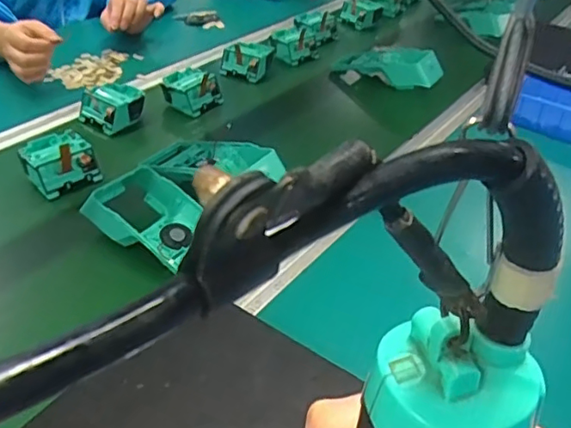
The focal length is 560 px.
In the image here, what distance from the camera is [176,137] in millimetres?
849

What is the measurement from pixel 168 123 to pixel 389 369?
76.6 centimetres

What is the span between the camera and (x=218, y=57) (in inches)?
38.11

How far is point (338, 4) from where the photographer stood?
4.267ft

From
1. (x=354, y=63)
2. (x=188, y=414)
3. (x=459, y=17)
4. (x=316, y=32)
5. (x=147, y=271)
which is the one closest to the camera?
(x=188, y=414)

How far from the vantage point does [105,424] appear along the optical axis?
0.408 meters

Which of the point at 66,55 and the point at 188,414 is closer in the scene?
the point at 188,414

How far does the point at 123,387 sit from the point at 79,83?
618 mm

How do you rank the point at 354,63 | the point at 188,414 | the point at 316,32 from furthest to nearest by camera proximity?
the point at 316,32, the point at 354,63, the point at 188,414

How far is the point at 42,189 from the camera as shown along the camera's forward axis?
26.02 inches

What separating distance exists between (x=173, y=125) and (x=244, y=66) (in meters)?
0.190

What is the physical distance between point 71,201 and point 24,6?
2.087ft

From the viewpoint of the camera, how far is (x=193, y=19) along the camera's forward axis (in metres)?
1.140

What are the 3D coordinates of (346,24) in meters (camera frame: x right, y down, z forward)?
(0.130, -0.401, 1.194)

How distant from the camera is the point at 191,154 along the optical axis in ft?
2.371

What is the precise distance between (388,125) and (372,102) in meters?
0.050

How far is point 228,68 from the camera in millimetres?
962

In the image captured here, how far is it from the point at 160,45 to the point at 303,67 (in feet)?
0.898

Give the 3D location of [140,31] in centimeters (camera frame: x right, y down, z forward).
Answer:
(-27.3, -34.4, 106.3)

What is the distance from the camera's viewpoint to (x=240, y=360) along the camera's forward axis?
0.452 m

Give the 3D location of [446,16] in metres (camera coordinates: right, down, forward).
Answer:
(0.378, -0.463, 1.325)

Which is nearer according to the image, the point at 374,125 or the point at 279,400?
the point at 279,400
